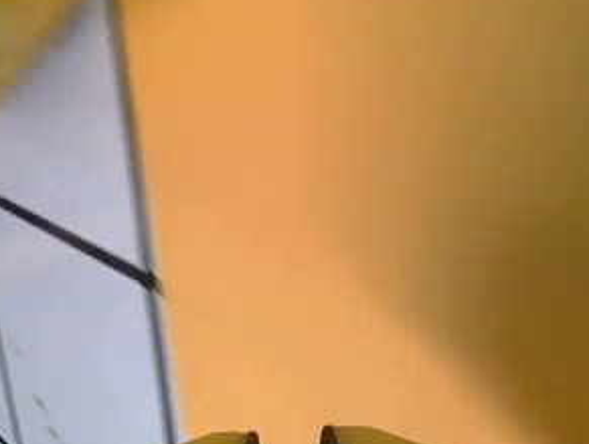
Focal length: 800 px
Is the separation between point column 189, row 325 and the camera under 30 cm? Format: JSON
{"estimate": true}

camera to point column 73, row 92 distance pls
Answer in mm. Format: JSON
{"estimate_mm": 166}

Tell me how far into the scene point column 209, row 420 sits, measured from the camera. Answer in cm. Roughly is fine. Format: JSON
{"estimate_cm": 16}

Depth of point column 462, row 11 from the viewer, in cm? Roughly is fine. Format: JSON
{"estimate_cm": 9}

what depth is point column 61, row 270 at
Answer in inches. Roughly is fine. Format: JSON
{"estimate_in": 8}

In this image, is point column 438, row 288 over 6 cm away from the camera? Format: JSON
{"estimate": true}

